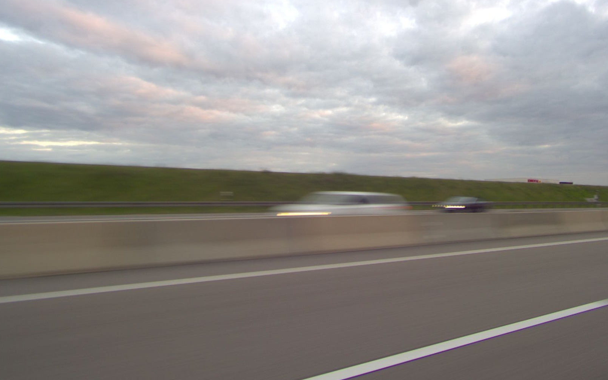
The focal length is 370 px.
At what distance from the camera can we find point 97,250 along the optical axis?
21.7 ft

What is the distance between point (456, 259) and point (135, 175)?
1055 inches

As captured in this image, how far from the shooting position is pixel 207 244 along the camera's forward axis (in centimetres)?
744

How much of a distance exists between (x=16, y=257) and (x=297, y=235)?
4918 millimetres

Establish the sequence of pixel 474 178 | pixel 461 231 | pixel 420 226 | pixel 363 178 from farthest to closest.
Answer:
pixel 474 178, pixel 363 178, pixel 461 231, pixel 420 226

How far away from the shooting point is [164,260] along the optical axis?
6.94 metres

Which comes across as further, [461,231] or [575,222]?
[575,222]

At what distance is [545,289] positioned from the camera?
5.58 meters

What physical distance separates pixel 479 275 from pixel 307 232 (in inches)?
146

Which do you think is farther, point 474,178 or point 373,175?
point 474,178

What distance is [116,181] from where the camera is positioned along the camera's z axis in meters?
28.0

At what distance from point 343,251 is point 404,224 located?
7.22ft

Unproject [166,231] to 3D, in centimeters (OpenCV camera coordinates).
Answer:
(-259, 75, 718)

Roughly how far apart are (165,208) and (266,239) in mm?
20675

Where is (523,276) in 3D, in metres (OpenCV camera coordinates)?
(3.92, 1.48, 6.38)

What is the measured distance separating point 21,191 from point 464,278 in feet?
90.5

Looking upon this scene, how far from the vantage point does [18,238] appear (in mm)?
6210

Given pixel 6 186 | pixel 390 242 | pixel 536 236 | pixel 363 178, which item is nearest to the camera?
pixel 390 242

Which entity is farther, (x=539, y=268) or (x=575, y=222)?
(x=575, y=222)

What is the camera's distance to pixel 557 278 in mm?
6253

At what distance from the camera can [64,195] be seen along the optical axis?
2550cm

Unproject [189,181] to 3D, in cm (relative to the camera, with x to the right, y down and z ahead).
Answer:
(-916, -66, 3055)

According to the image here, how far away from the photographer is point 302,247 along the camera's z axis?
8.25 metres
